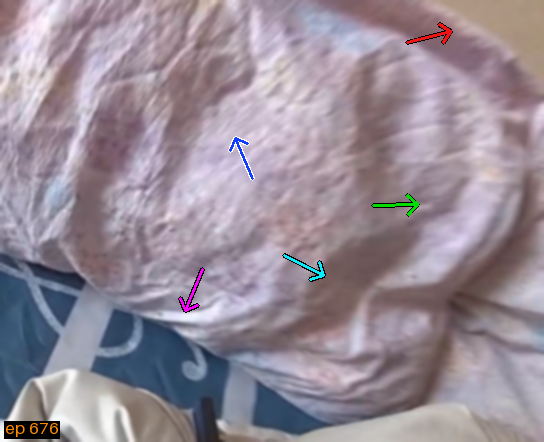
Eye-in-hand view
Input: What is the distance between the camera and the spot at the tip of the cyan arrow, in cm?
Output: Around 28.3 cm.
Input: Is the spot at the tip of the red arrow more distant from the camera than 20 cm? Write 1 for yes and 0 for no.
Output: 1
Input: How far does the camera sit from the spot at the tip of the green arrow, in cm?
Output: Around 30.9 cm.
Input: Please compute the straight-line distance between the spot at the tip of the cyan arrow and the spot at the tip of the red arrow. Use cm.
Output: Around 20.7 cm.
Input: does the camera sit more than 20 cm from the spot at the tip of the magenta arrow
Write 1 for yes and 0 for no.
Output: 1
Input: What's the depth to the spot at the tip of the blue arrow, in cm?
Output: Around 26.1 cm.
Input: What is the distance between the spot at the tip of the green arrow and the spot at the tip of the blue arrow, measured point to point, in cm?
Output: Around 13.9 cm.
